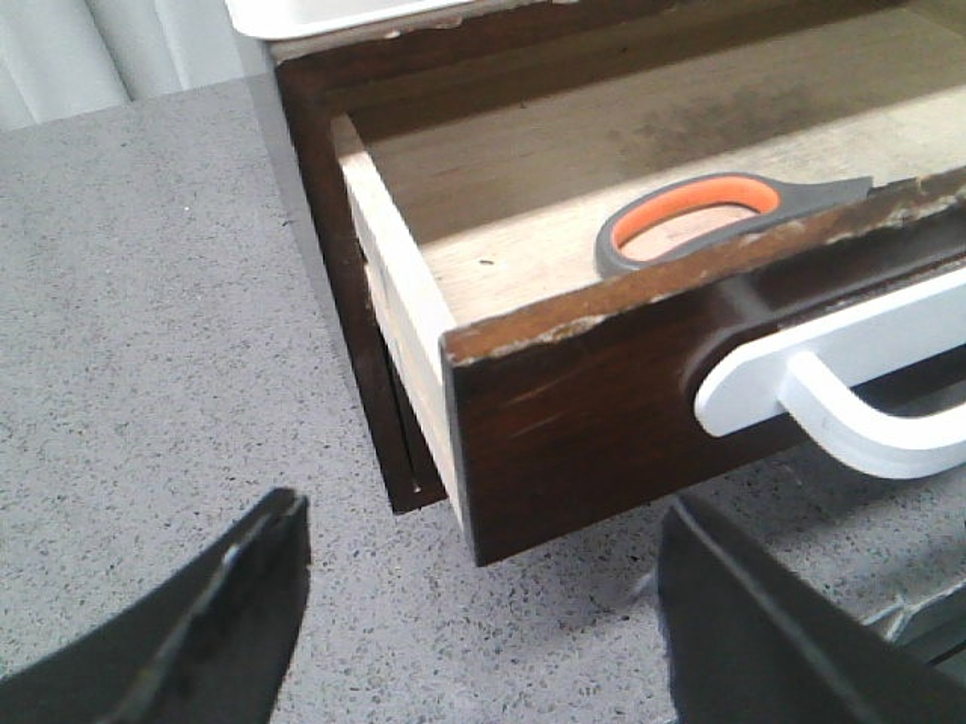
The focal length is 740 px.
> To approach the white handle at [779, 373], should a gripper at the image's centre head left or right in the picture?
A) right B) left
A
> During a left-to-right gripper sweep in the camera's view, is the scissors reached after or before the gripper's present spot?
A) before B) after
B
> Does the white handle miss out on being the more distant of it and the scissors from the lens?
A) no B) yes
B
